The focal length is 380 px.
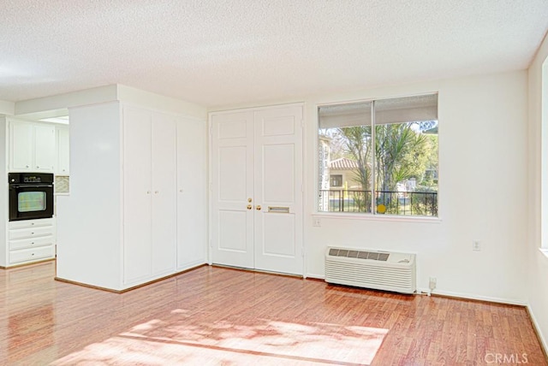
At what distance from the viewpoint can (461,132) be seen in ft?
13.3

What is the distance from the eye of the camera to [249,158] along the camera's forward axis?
5.39 meters

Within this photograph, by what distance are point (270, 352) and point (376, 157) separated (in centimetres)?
267

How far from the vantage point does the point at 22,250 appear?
18.9ft

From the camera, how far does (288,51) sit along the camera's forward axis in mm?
3234

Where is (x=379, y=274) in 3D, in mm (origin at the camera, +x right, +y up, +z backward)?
(1209, -1042, -4312)

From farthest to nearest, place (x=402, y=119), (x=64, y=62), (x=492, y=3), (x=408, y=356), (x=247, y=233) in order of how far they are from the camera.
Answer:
1. (x=247, y=233)
2. (x=402, y=119)
3. (x=64, y=62)
4. (x=408, y=356)
5. (x=492, y=3)

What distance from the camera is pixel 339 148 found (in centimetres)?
484

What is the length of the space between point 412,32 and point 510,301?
113 inches

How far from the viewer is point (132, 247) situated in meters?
4.53

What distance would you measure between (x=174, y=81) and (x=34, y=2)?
1.92 meters

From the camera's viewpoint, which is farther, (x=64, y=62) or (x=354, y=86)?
(x=354, y=86)

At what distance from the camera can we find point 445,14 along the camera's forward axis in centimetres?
250

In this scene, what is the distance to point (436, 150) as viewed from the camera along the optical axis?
423 cm

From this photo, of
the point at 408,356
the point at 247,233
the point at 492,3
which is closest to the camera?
the point at 492,3

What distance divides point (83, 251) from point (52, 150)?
7.89 ft

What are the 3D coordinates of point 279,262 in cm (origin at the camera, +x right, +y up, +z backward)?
(8, -110, -520)

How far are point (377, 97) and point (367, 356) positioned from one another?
9.64ft

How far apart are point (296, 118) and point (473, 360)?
3.36 m

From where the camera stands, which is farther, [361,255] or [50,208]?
[50,208]

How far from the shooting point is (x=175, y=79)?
4.09 meters

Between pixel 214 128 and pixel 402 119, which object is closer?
pixel 402 119

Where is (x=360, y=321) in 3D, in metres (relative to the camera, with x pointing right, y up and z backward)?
(0.79, -1.27, -3.44)
